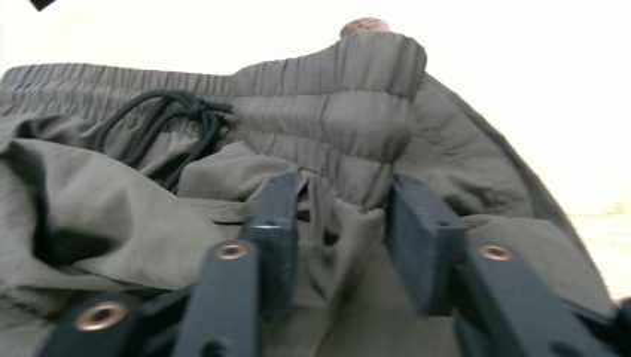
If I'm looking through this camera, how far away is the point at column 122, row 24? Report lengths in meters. Estimated at 0.441 m.
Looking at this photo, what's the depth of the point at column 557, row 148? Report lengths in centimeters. Roughly 20.3 cm from the viewpoint.
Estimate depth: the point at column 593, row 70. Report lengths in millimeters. About 234 mm.
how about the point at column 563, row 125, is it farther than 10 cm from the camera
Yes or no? yes
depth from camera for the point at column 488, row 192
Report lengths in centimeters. 15.8 cm.
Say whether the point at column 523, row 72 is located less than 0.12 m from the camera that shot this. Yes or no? no
